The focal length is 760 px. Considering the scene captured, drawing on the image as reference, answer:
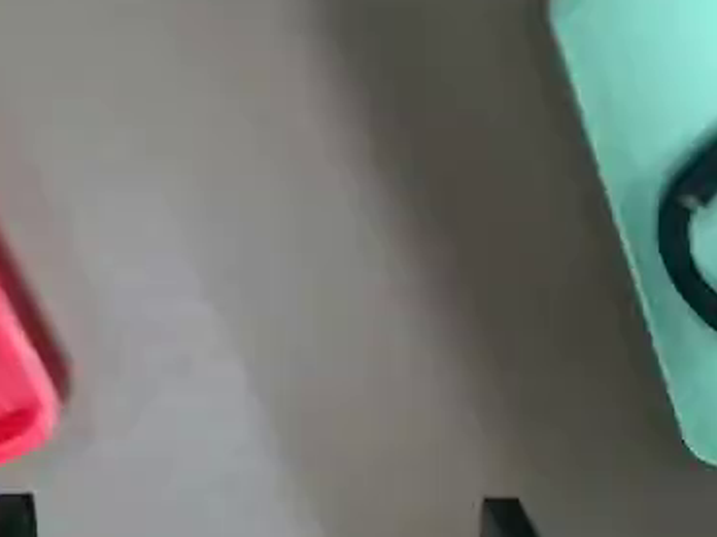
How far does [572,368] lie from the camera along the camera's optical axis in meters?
0.562

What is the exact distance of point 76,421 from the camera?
53.7 centimetres

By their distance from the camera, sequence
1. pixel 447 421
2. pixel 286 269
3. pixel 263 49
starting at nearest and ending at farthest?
pixel 263 49
pixel 286 269
pixel 447 421

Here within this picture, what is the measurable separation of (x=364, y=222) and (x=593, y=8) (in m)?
0.206

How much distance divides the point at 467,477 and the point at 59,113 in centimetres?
39.2

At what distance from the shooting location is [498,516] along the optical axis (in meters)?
0.131

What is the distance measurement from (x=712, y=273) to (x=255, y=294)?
32.5 centimetres

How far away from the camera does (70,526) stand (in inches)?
21.80

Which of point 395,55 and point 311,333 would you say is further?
point 311,333

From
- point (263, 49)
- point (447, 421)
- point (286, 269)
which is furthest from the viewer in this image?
point (447, 421)

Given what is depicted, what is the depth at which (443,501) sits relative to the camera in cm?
57.5

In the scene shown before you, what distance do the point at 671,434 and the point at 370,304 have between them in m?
0.250

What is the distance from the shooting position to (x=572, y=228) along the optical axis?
0.539 m

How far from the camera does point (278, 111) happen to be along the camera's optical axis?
0.503 meters

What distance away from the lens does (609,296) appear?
553 millimetres

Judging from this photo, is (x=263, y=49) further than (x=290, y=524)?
No

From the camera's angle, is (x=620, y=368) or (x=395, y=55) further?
(x=620, y=368)

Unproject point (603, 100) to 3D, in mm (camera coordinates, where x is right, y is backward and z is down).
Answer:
(164, -521, -114)

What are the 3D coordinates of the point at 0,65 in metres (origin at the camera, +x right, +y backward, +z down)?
(-0.236, -0.480, -0.134)

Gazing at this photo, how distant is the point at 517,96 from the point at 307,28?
148mm

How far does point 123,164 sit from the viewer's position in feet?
1.643

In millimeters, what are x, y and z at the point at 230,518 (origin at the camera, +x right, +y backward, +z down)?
(-97, -564, 188)

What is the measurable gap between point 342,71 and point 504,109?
0.112 metres
